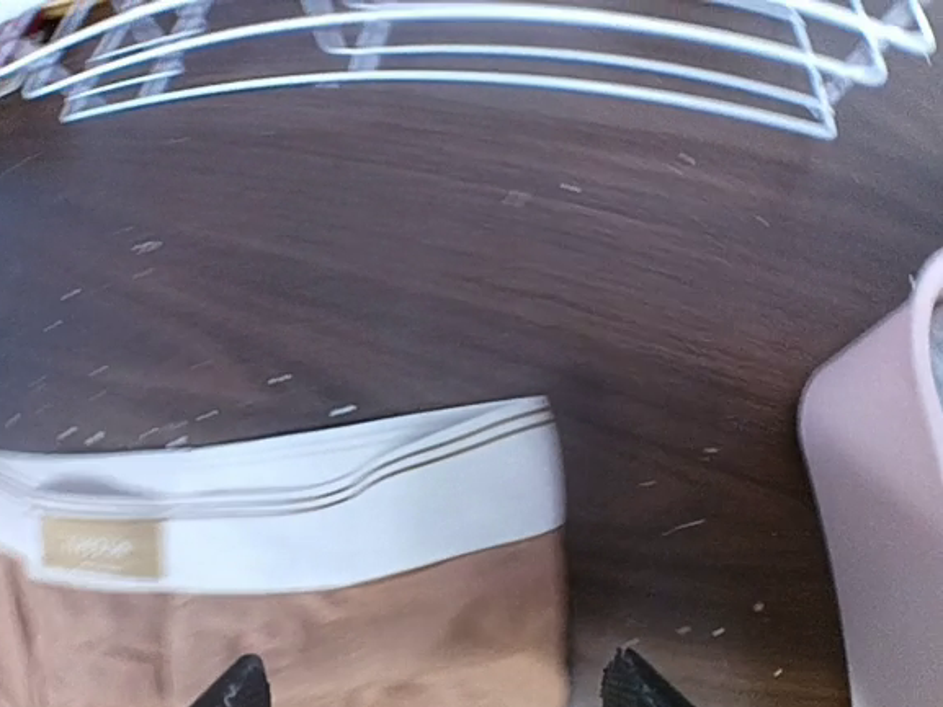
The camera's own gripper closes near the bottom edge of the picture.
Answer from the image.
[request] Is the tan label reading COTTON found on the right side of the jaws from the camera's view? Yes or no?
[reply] no
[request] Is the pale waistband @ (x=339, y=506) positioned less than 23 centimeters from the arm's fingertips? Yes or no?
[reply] yes
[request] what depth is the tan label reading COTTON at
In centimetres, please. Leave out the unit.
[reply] 19.9
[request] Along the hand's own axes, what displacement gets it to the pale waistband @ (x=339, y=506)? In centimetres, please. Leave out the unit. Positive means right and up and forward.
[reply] (-3.2, -2.4, 9.1)
